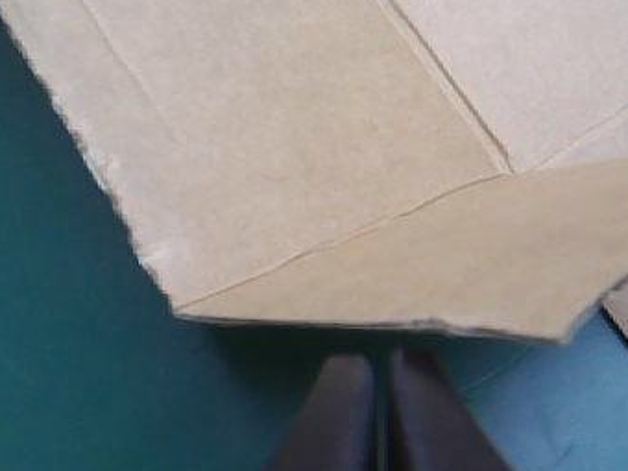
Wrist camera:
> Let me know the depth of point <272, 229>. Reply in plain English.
8.9 inches, roughly.
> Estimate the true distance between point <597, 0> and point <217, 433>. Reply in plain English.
About 5.8 inches apart.
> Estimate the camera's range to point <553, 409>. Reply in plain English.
It's roughly 8.3 inches from the lens.
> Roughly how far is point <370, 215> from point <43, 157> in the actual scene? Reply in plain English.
They're about 3.3 inches apart.
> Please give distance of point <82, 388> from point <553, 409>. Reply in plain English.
That's roughly 4.3 inches.
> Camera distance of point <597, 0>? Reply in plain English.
9.4 inches or so.
